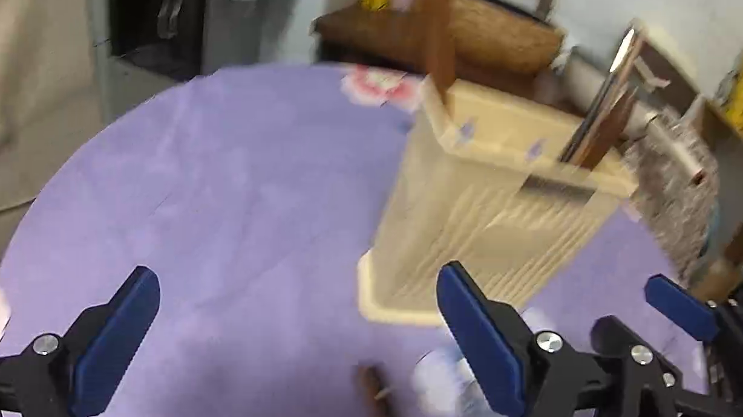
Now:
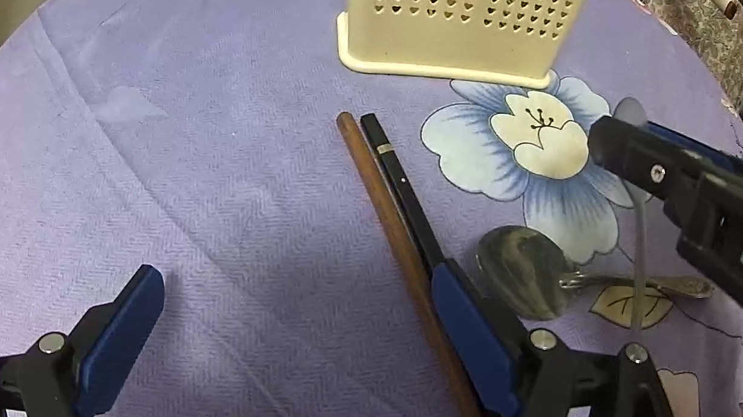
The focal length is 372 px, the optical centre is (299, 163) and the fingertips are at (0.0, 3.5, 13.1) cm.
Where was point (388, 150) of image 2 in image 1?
[386, 393]
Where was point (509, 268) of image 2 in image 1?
out of view
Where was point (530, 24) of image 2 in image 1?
[511, 295]
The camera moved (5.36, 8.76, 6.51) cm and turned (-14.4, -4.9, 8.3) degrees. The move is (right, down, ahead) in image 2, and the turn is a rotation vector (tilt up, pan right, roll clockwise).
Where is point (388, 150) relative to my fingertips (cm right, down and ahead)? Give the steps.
Same point in image 1: (386, 393)
Lens distortion: too large to triangulate
Depth by eye ≈ 15.5 cm
Right of the camera = (x - centre x) × depth / focal length = (388 - 299) × 15.5 / 372 = 3.7 cm
Down from the camera = (y - centre y) × depth / focal length = (150 - 163) × 15.5 / 372 = -0.5 cm
From the fingertips = (right, down, depth) - fingertips = (3.7, -0.5, 15.5) - (0.0, 3.5, 13.1) = (3.7, -4.0, 2.4) cm
Would the fingertips close on that exact spot? no
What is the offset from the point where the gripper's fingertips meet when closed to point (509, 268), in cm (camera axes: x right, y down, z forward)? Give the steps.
Same point in image 1: out of view, so can't triangulate
Depth by eye ≈ 11.4 cm
Right of the camera ≈ 7.6 cm
Down from the camera ≈ 3.7 cm
From the fingertips = (right, down, depth) - fingertips = (7.6, 3.7, 11.4) - (0.0, 3.5, 13.1) = (7.6, 0.2, -1.7) cm
Would the fingertips close on that exact spot? no
